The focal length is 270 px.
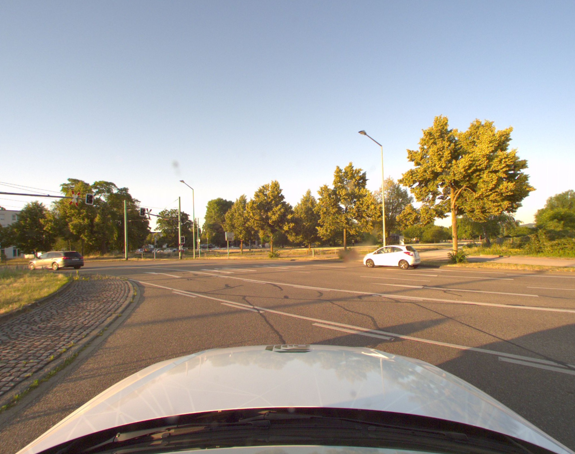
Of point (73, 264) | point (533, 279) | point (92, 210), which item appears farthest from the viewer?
point (92, 210)

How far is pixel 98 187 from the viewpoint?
4608 cm

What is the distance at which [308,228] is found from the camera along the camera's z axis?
39.8 meters

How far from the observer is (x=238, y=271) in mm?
16197

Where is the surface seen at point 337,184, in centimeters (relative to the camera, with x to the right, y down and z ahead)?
(470, -388, 2596)

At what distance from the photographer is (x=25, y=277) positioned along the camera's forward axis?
12277 millimetres

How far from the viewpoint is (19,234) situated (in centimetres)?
4329

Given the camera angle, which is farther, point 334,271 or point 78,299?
point 334,271

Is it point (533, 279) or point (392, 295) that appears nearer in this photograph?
point (392, 295)

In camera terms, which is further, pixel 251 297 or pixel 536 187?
pixel 536 187

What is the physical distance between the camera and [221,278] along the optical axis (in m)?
12.9

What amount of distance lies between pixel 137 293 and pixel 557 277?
1680 cm

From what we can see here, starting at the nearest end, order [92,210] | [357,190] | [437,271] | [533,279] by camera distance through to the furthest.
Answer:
[533,279] → [437,271] → [357,190] → [92,210]

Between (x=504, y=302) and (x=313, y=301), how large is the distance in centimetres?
488

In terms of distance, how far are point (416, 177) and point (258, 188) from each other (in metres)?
18.8

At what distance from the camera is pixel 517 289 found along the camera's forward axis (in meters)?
8.94

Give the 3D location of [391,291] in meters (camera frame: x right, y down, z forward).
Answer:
(3.29, 2.05, 8.62)

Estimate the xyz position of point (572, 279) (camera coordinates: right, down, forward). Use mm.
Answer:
(11589, 2133, 11134)

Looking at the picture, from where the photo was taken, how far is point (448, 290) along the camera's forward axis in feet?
28.9

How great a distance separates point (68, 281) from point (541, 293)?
1680 cm

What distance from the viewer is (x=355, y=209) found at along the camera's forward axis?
25.5 metres

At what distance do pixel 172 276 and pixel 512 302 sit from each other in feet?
45.1

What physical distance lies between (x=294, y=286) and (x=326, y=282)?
178cm
